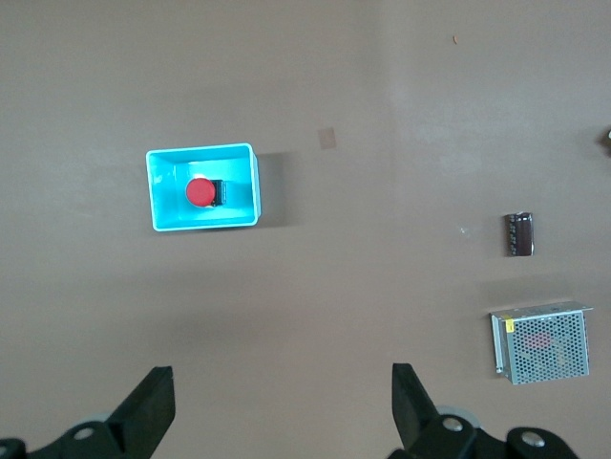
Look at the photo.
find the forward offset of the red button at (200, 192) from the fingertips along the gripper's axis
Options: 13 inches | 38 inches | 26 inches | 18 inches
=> 13 inches
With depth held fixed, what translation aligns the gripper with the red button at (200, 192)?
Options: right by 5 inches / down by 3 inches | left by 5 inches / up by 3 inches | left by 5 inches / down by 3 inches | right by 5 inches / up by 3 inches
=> left by 5 inches / up by 3 inches
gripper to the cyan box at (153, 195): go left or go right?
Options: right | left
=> left
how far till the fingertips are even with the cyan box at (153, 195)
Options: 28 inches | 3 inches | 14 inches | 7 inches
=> 14 inches
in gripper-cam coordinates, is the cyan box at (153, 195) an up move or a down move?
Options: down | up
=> up
